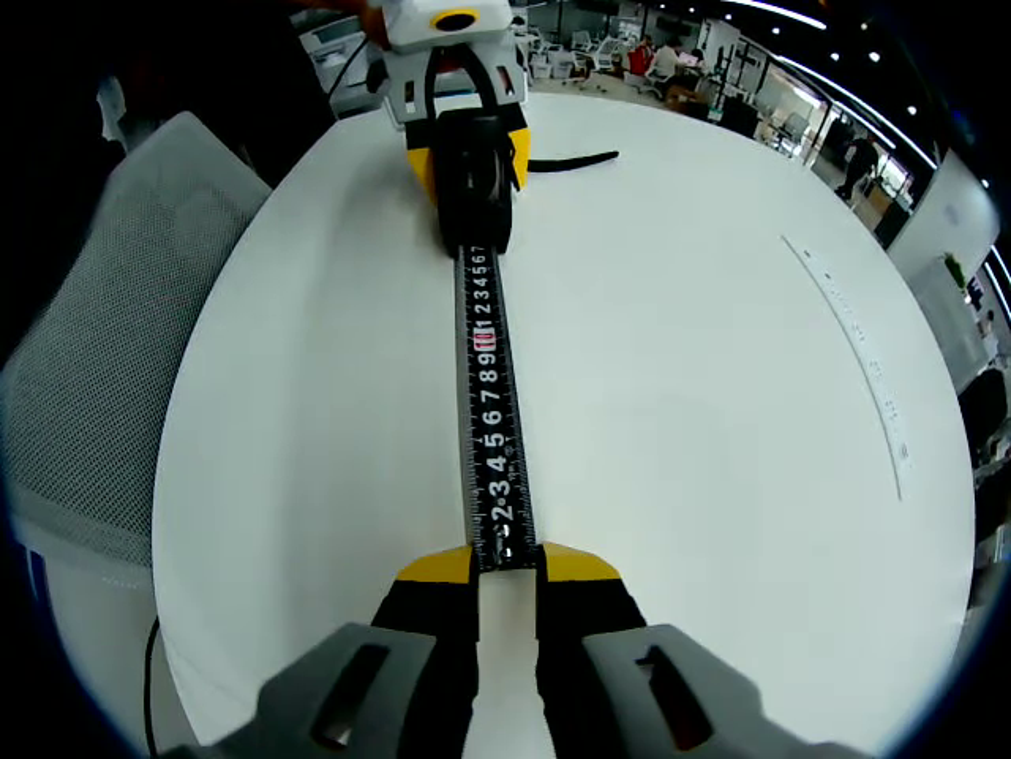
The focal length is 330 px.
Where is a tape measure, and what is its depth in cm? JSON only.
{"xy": [496, 489], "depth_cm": 11.9}
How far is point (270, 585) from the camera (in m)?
0.109
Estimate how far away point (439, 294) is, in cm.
18.4
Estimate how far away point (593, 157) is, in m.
0.260
